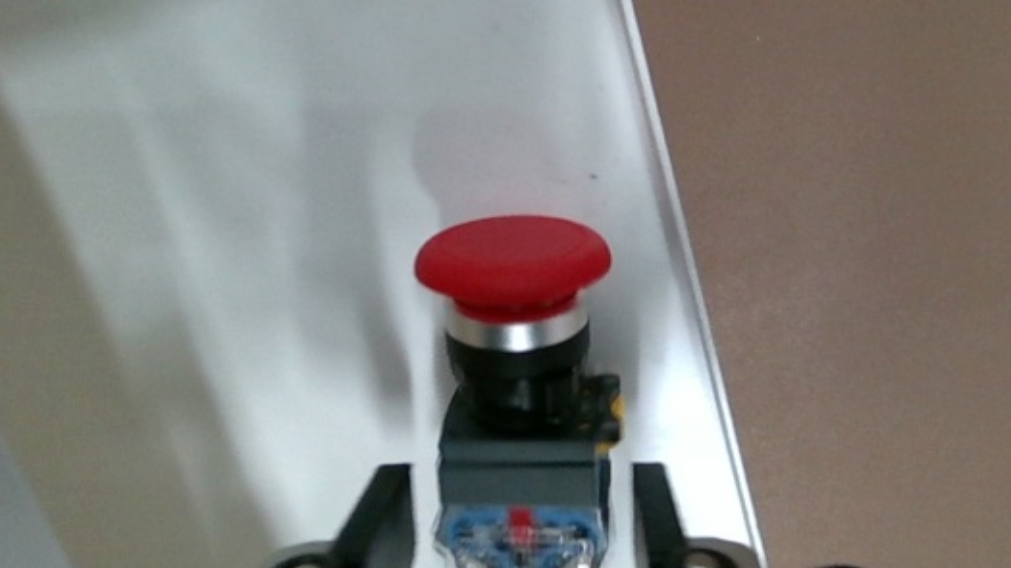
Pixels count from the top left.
real length of the red button near 511,268 - 37 mm
